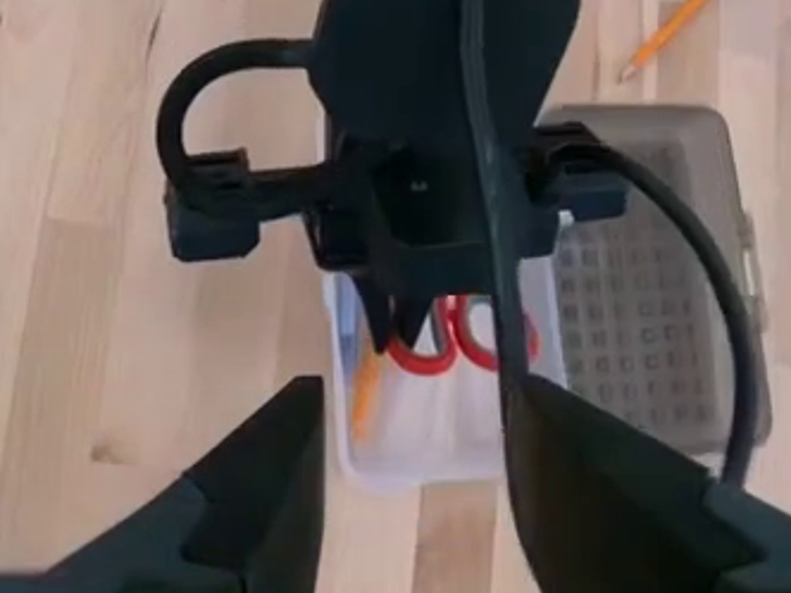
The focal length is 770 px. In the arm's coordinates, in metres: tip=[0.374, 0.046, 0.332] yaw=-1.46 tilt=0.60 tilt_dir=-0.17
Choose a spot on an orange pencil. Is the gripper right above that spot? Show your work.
Orange pencil: pixel (363, 375)
Going straight down, the gripper lands at: (236, 442)
Offset right in the image ≈ 0.072 m
Offset up in the image ≈ 0.039 m
Image right, in the arm's axes = (cos(yaw), sin(yaw)) = (cos(-1.46), sin(-1.46)) = (0.111, -0.994)
Image up, in the arm's axes = (-sin(yaw), cos(yaw)) = (0.994, 0.111)
Move = offset right × image right + offset up × image up = 0.072 × (0.111, -0.994) + 0.039 × (0.994, 0.111) = (0.047, -0.067) m
Target = tip + move = (0.374, 0.046) + (0.047, -0.067) = (0.421, -0.021) m
Length of the move = √(0.047² + (-0.067)²) = 0.082 m
Lined up (within 0.02 m)? 0.082 ≥ 0.02, so no
